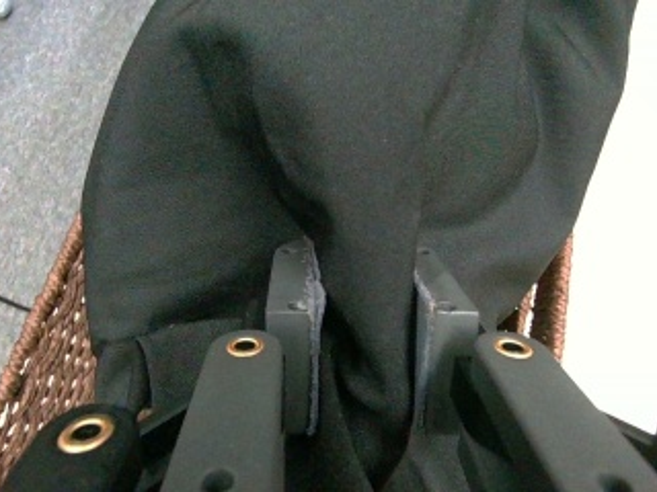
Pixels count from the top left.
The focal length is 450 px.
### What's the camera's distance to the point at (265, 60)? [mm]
77 mm

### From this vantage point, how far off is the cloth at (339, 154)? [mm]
76 mm

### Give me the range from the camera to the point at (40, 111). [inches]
48.8 in

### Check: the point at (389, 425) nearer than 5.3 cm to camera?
no

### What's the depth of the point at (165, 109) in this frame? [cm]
8.7 cm

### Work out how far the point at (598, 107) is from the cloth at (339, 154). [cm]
8.5 cm

